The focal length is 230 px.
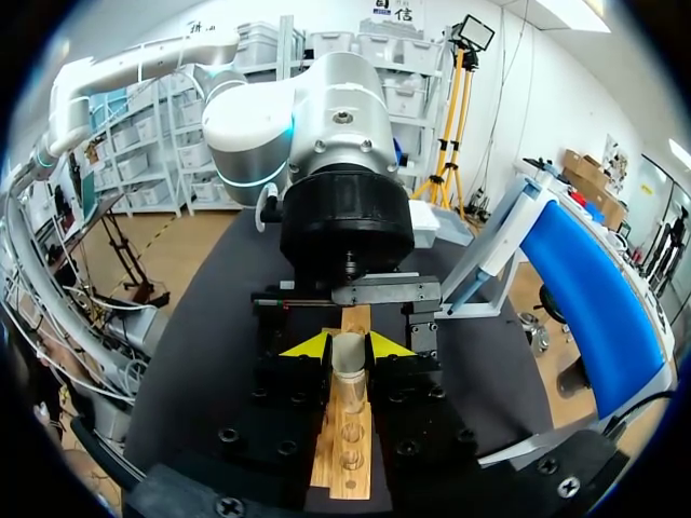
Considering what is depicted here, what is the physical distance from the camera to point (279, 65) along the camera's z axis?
118.5 cm

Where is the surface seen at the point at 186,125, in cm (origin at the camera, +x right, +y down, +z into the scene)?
(-155.2, -119.5, 148.5)

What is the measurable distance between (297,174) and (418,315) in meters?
0.145

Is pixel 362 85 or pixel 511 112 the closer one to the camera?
pixel 362 85

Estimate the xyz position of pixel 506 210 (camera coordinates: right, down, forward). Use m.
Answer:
(0.197, -0.052, 0.235)

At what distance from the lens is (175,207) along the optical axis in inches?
76.76

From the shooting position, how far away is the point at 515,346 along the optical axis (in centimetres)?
31.2

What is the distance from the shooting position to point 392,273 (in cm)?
15.0

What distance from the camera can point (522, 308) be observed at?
1.322m

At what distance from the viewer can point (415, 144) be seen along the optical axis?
203.4cm

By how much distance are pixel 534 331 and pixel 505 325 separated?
1.262m

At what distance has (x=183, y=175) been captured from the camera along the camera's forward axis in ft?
5.701

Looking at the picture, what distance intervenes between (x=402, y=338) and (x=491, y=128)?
2.508 m

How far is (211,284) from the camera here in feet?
1.330

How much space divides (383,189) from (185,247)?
83.73 inches

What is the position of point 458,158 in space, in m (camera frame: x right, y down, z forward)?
(1.147, -0.998, 2.081)

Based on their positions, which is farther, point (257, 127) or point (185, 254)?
point (185, 254)

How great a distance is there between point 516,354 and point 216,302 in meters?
0.568

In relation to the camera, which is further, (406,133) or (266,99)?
(406,133)

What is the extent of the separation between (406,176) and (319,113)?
216.6cm

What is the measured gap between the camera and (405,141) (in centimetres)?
203.5

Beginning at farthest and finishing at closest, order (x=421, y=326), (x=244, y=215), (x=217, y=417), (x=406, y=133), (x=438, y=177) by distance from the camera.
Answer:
(x=406, y=133) → (x=438, y=177) → (x=244, y=215) → (x=217, y=417) → (x=421, y=326)

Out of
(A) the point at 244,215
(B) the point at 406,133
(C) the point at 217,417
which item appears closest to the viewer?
(C) the point at 217,417
